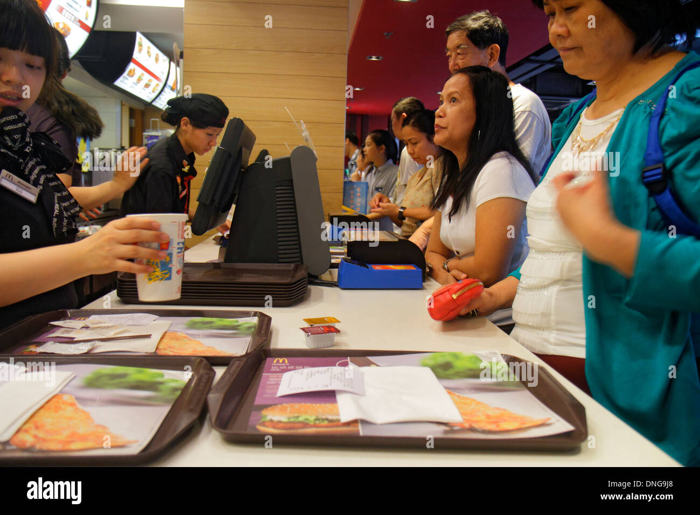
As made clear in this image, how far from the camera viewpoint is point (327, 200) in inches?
169

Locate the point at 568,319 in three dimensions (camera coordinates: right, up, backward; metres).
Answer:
(0.53, -0.15, -1.17)

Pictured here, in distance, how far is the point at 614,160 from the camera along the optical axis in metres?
1.01

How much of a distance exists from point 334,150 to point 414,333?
10.5ft

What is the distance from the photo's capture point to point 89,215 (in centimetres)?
242

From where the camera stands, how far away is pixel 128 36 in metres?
6.37

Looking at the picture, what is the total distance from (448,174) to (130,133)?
28.7 feet

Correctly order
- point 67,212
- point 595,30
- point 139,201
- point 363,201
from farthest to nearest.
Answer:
point 363,201, point 139,201, point 67,212, point 595,30

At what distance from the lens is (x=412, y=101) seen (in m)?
3.90

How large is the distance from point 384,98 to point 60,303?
11996 millimetres

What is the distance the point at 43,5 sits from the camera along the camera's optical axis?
316 centimetres

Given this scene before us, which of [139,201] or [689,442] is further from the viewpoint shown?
[139,201]

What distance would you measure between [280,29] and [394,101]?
29.5 ft

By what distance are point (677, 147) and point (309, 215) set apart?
1.04 metres

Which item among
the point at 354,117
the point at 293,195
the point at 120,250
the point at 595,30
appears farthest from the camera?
the point at 354,117

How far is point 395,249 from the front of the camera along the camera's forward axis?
1707mm

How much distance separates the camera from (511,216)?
1.67 metres

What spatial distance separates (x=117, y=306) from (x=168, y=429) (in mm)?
786

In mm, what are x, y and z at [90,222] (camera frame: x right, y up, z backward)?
(-2039, 277, -3814)

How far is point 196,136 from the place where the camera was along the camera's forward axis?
9.14ft

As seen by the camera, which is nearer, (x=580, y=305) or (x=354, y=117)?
(x=580, y=305)

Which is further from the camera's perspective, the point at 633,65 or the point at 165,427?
the point at 633,65

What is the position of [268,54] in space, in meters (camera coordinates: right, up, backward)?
(-0.67, 1.67, -3.98)
